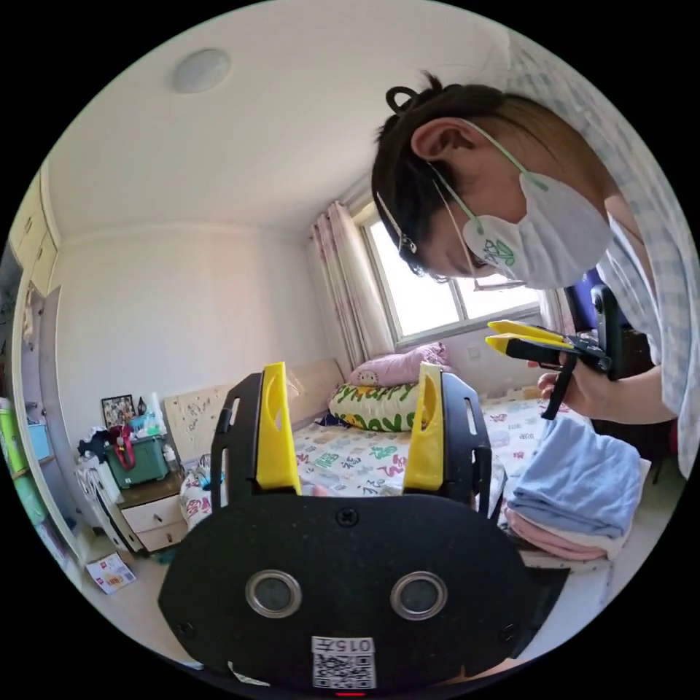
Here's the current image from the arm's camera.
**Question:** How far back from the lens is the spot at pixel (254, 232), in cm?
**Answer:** 205.9 cm.

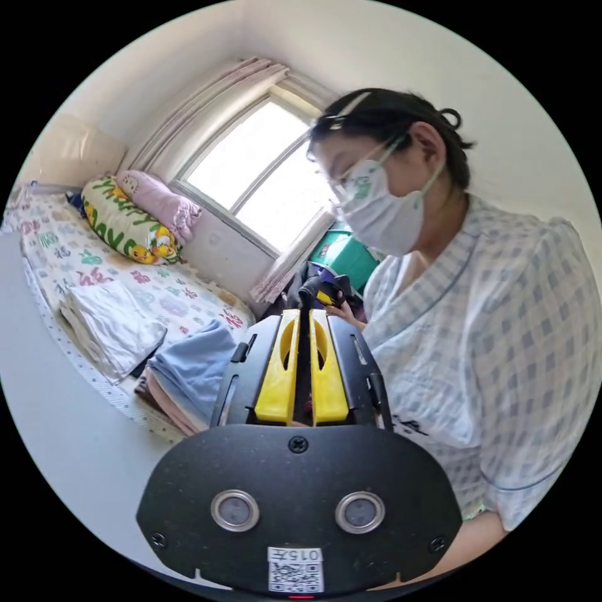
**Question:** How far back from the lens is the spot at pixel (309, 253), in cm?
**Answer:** 174.7 cm.

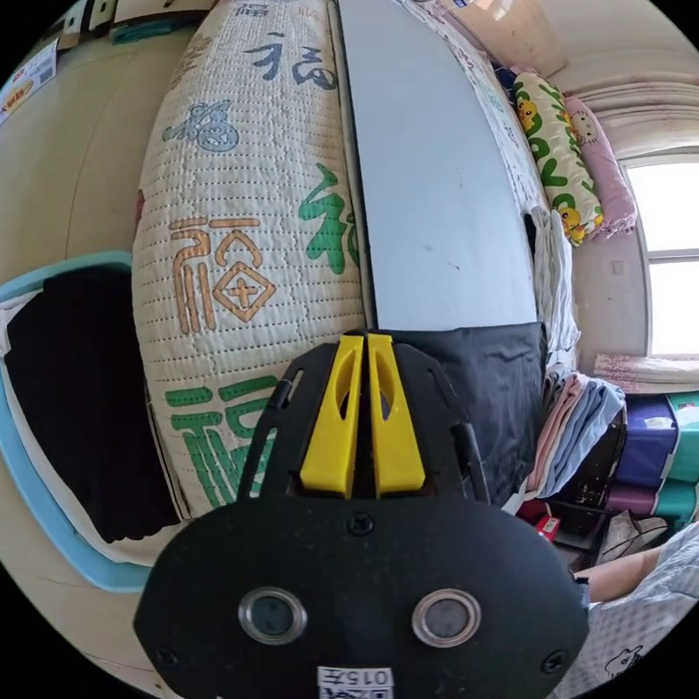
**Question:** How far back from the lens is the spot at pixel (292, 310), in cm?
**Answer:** 17.7 cm.

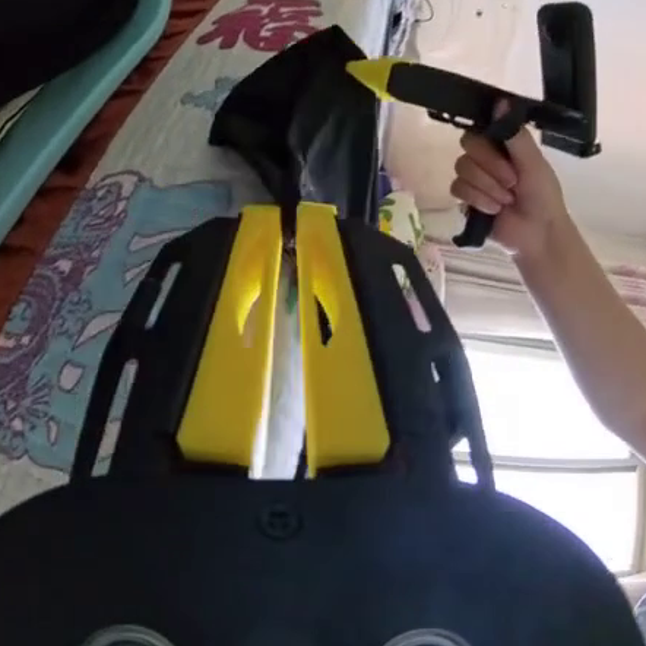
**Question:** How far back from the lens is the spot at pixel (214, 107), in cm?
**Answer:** 24.2 cm.

